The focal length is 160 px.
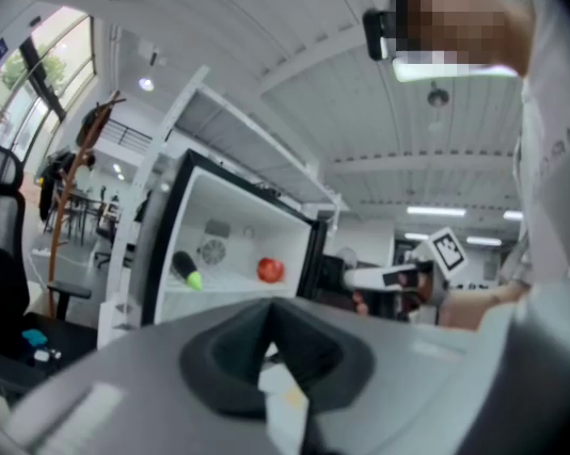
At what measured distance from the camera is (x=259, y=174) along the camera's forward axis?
167.6 centimetres

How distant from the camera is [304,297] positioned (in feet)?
1.528

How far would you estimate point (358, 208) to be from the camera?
4.522 meters

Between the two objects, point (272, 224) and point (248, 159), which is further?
point (248, 159)

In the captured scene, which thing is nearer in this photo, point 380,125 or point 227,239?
point 227,239

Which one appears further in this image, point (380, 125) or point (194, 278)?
point (380, 125)

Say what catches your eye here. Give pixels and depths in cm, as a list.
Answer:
- eggplant [184,269]: 27.3 cm

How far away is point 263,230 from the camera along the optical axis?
0.590 metres

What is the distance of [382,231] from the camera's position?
477.7 cm

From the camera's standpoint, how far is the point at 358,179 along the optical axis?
3.154m

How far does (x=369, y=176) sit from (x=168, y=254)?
11.314ft

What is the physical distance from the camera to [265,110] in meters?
1.633

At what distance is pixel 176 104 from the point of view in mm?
535

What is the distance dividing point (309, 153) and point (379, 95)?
1266 millimetres

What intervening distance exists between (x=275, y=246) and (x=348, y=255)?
2906 millimetres

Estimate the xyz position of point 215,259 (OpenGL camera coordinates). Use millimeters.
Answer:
(-213, -101, -463)

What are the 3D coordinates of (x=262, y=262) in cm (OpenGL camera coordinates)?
(-6.3, -9.9, -44.3)

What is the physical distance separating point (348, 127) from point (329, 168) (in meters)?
0.988
